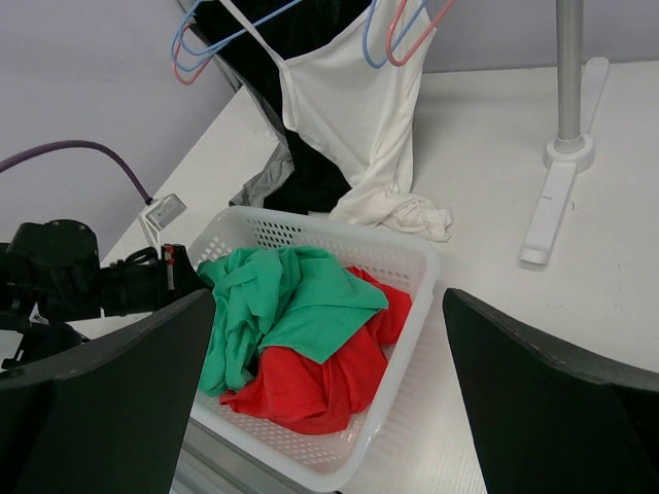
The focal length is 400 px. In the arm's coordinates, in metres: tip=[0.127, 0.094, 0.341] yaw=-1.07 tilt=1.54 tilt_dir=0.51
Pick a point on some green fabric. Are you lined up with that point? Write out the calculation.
Green fabric: pixel (291, 297)
Where the gripper would land if lowered straight down: (453, 462)
Gap right in the image ≈ -0.130 m
Gap up in the image ≈ 0.151 m
Image right, in the arm's axes = (cos(yaw), sin(yaw)) = (cos(-1.07), sin(-1.07)) = (0.480, -0.877)
Image up, in the arm's axes = (-sin(yaw), cos(yaw)) = (0.877, 0.480)
Move = gap right × image right + gap up × image up = -0.130 × (0.480, -0.877) + 0.151 × (0.877, 0.480) = (0.070, 0.186) m
Goal = tip + move = (0.127, 0.094) + (0.070, 0.186) = (0.197, 0.280) m
Length of the move = √(0.070² + 0.186²) = 0.199 m
Lined up (within 0.02 m)? 0.199 ≥ 0.02, so no
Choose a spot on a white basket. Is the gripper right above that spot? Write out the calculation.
White basket: pixel (404, 261)
Where the gripper would land if lowered straight down: (453, 462)
Gap right in the image ≈ -0.010 m
Gap up in the image ≈ 0.197 m
Image right, in the arm's axes = (cos(yaw), sin(yaw)) = (cos(-1.07), sin(-1.07)) = (0.480, -0.877)
Image up, in the arm's axes = (-sin(yaw), cos(yaw)) = (0.877, 0.480)
Move = gap right × image right + gap up × image up = -0.010 × (0.480, -0.877) + 0.197 × (0.877, 0.480) = (0.168, 0.103) m
Goal = tip + move = (0.127, 0.094) + (0.168, 0.103) = (0.295, 0.197) m
Length of the move = √(0.168² + 0.103²) = 0.197 m
Lined up (within 0.02 m)? 0.197 ≥ 0.02, so no
